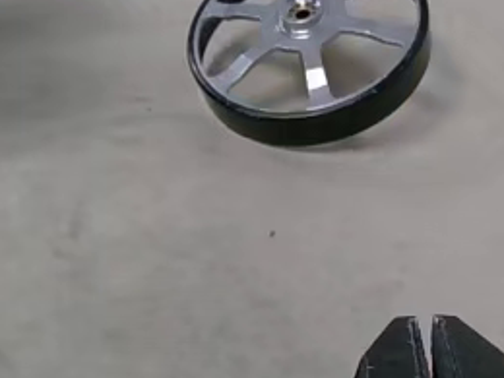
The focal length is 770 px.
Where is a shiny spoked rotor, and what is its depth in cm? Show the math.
Position in the image: (315, 12)
Endpoints: (189, 43), (427, 43)
Size in the image = 427 - 189 = 238 px
Physical size ≈ 7.7 cm
Distance from the camera = focal length * physical size / size in the image = 770 * 7.7 / 238 = 24.9 cm
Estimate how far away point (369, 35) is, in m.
0.233
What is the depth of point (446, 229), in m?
0.214
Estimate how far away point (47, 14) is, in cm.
28.3
